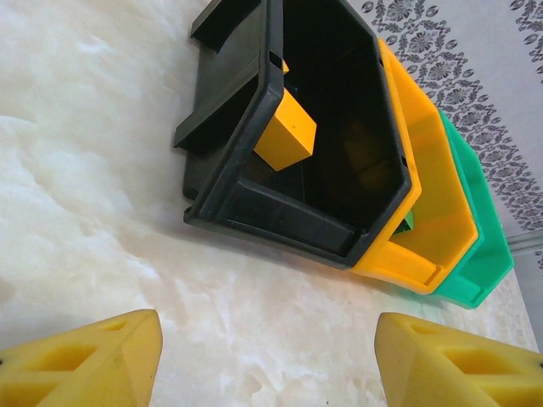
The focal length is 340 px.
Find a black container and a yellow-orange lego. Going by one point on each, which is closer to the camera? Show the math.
Black container: at (254, 203), depth: about 15.7 cm
Yellow-orange lego: at (284, 131), depth: about 20.8 cm
Comparison: 15.7 < 20.8
Answer: black container
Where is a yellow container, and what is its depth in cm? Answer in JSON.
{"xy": [433, 220], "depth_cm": 29.7}
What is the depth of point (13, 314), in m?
0.114
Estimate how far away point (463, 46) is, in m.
0.453
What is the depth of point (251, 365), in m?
0.174
